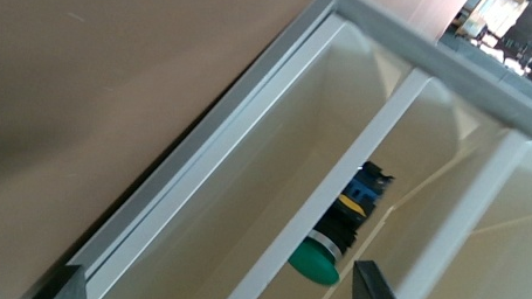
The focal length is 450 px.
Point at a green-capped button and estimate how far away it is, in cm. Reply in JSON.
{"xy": [318, 261], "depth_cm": 27.1}
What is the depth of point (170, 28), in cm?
19.1
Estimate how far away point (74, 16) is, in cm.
14.3
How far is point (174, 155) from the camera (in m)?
0.272
